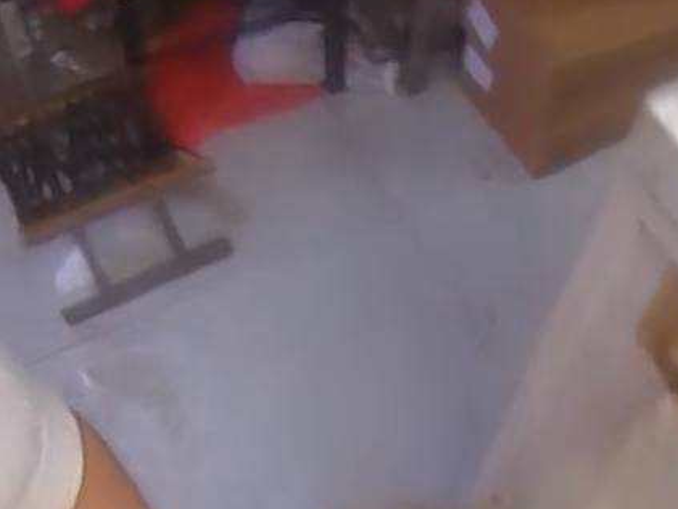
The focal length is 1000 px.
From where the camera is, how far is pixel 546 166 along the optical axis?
154.8cm

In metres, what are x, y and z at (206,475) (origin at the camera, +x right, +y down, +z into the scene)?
(-0.183, 0.306, 1.379)

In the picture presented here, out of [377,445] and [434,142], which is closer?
[377,445]

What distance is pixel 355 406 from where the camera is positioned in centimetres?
145.4

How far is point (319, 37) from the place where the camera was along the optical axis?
1507 mm

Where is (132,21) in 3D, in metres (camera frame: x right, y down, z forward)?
(-0.300, -0.339, 1.451)

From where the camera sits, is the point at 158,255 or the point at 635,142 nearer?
the point at 635,142

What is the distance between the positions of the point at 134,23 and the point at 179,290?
395 mm

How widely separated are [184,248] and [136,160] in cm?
21.9

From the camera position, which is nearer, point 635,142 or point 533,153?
point 635,142

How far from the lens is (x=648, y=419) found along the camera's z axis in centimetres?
39.1

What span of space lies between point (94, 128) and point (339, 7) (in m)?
0.405

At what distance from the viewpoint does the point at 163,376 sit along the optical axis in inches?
54.80

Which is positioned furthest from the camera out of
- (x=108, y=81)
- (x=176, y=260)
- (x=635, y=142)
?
(x=176, y=260)

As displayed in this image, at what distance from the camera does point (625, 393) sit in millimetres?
406

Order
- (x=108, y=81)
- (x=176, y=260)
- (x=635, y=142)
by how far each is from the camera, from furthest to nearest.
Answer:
(x=176, y=260) > (x=108, y=81) > (x=635, y=142)

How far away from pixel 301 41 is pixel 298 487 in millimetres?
657

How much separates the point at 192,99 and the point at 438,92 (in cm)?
38.9

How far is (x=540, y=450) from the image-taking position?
0.482 meters

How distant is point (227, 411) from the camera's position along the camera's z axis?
1.434m

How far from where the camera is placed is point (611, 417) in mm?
418

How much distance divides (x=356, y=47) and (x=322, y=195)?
232 millimetres

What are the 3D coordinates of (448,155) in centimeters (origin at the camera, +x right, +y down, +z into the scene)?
(17.1, -15.5, 157.7)
